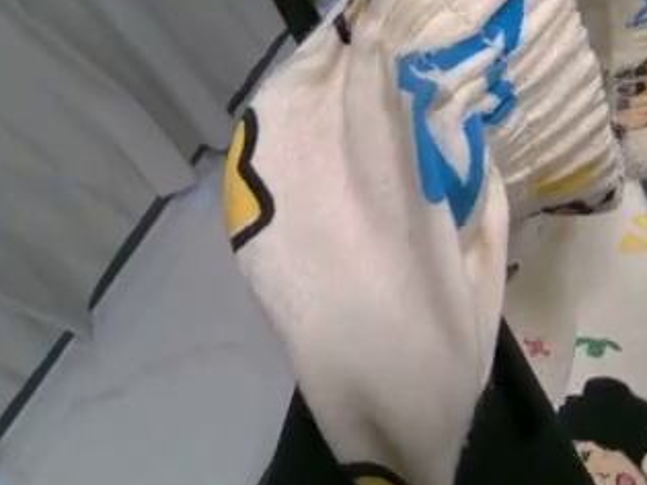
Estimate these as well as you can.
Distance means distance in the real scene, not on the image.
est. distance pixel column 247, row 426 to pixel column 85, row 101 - 72 centimeters
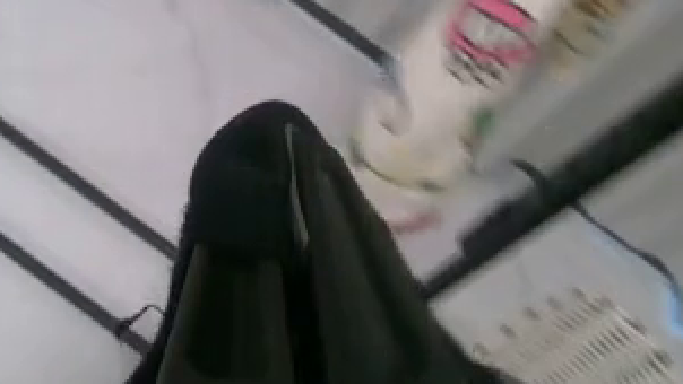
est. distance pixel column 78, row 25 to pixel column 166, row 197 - 34 centimeters
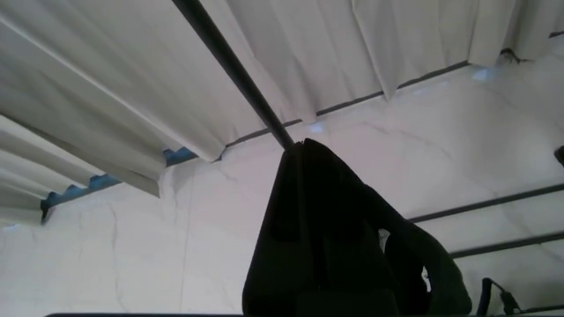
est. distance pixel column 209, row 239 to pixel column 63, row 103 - 86 centimeters
